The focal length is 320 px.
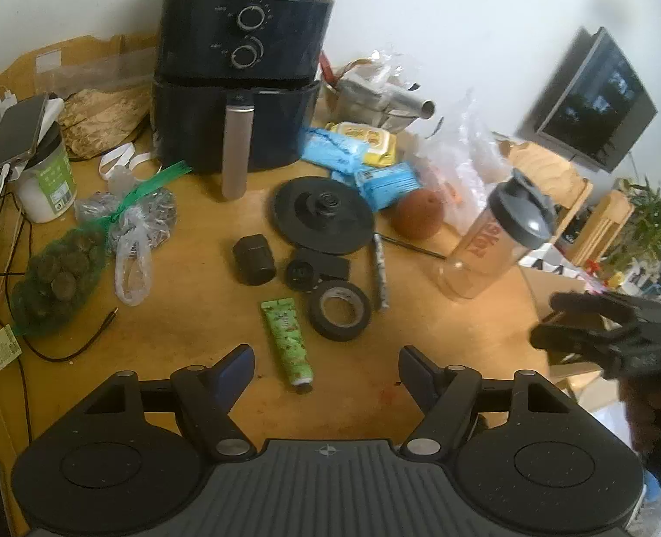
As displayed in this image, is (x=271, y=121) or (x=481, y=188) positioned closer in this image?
(x=271, y=121)

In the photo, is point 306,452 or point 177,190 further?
point 177,190

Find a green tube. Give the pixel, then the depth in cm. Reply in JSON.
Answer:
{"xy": [287, 341], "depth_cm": 32.8}

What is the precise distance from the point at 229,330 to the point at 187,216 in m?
0.178

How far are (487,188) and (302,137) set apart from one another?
0.345m

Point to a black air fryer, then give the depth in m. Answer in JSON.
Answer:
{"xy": [239, 80], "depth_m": 0.365}

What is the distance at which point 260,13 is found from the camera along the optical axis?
11.31 inches

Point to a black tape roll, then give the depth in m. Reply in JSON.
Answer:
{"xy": [340, 310], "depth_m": 0.388}

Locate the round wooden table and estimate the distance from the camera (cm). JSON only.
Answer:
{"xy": [165, 336], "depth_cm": 30.9}

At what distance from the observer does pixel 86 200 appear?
12.79 inches

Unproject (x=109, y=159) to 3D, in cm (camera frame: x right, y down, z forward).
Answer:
(-35.8, -18.1, 41.1)

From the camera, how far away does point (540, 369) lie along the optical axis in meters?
0.423

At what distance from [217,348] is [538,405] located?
310 mm

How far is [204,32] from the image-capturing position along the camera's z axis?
0.294m

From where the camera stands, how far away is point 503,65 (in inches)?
31.31

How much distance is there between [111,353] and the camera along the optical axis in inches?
10.91

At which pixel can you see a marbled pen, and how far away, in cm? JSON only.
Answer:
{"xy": [381, 271], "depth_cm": 42.2}

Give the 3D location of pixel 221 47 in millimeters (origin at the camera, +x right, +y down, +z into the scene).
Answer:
(-134, -277, 316)

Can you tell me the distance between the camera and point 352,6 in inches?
23.27

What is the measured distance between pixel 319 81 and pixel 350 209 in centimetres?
20.2

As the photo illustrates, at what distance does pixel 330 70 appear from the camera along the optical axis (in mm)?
524

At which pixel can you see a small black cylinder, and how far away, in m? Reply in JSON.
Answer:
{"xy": [253, 260], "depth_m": 0.352}

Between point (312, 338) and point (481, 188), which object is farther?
point (481, 188)
